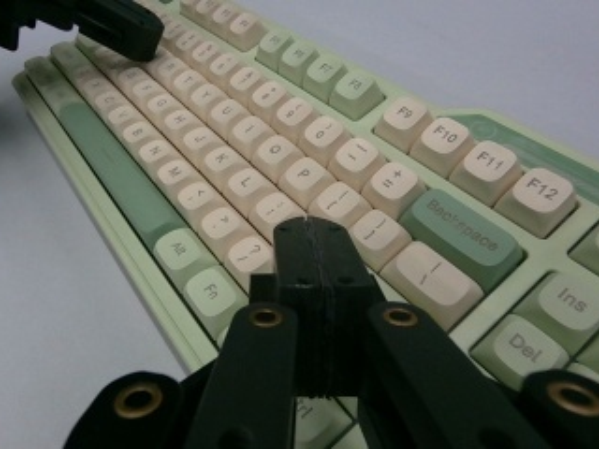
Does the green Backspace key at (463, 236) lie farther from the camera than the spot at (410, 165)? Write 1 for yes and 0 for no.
0

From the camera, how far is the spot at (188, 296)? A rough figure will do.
Estimated at 138 mm.

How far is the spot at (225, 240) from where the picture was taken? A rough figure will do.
I'd estimate 148 mm.

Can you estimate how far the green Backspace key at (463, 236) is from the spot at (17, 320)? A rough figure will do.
approx 185 mm

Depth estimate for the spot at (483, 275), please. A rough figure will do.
Maybe 128 mm.

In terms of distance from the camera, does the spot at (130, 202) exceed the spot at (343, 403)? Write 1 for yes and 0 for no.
1

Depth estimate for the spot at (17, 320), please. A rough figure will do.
The spot at (17, 320) sits about 171 mm away.

